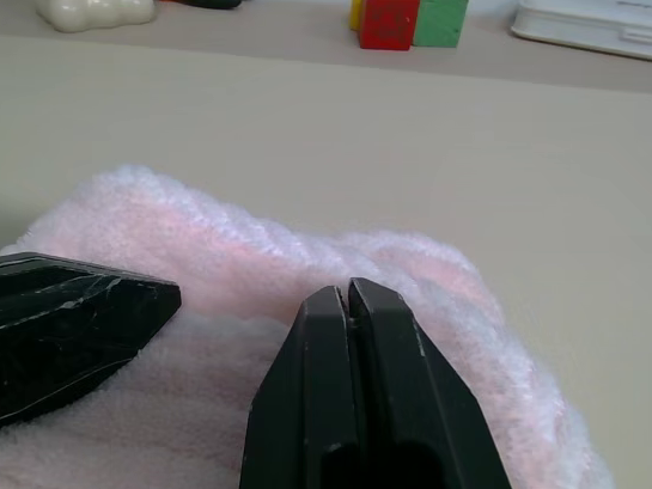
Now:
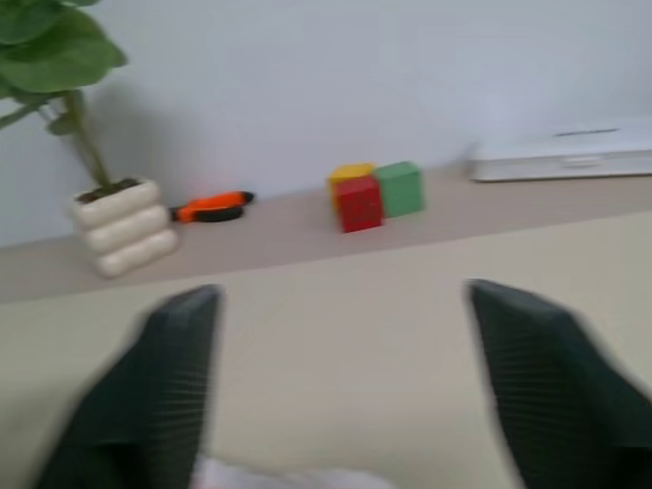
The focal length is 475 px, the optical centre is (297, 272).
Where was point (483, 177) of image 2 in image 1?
[527, 31]
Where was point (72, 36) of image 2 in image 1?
out of view
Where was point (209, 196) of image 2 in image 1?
out of view
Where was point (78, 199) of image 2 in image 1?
out of view
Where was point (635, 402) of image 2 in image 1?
on the gripper
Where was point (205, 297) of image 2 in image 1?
on the gripper
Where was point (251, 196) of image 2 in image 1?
out of view
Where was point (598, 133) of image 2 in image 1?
out of view
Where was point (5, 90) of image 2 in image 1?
out of view
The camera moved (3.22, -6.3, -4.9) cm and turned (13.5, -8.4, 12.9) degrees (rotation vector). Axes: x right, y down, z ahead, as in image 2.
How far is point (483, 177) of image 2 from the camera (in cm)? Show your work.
Same point in image 1: (527, 31)
Lens distortion: small
With the camera's turn undone = (527, 31) rotated by (-13.5, 8.4, -12.9) degrees = (543, 96)
Parallax in y = 96 − 177 = -81 px
Pixels from centre = 96 − 272 = -176 px
Depth = (focal length × move down − pixels from centre × move ahead) ÷ parallax = (475 × (-6.3) − (-176) × (-4.9)) ÷ (-81) = (-2992.5 − 862.4) ÷ (-81) = -3854.9 ÷ (-81) = 47.6 cm
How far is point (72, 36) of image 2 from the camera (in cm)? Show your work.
Same point in image 1: out of view, so can't triangulate
Estimated depth ≈ 37.7 cm
